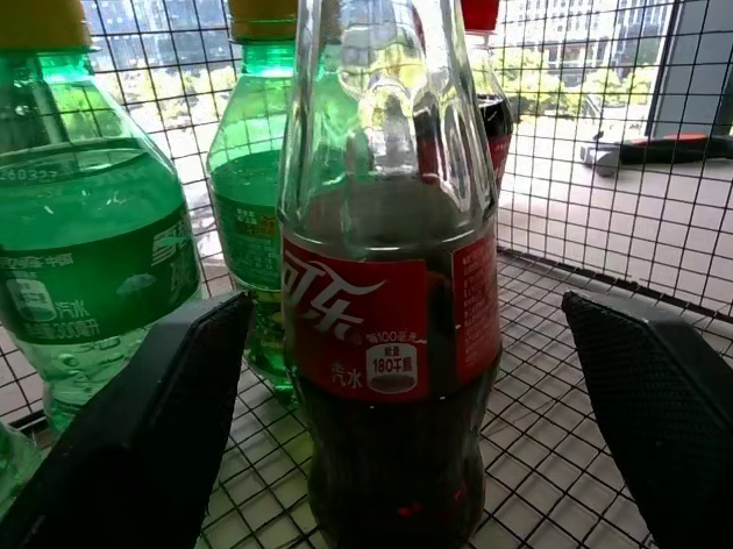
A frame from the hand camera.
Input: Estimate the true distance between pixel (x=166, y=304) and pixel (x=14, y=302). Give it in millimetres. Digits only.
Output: 39
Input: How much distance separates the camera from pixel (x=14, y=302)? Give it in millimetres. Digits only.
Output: 125
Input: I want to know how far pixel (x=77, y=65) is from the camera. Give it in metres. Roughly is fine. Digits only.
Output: 0.12
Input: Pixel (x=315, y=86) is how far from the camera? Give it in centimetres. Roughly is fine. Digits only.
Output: 9
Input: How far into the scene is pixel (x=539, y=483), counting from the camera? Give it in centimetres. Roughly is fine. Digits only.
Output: 16
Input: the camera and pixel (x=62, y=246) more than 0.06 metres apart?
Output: yes
